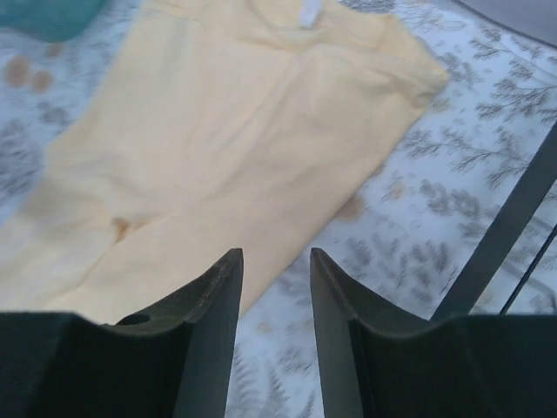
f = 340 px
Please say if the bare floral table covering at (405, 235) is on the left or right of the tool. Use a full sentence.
Compared with the jaws, the bare floral table covering at (405, 235) is off to the right.
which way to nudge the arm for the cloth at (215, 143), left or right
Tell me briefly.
The cloth at (215, 143) is positioned to the gripper's left.
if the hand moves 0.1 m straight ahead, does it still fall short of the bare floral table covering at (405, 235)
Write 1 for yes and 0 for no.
0
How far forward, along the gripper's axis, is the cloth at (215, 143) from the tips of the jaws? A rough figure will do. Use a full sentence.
The gripper's remaining advance to be level with the cloth at (215, 143) is 0.16 m.
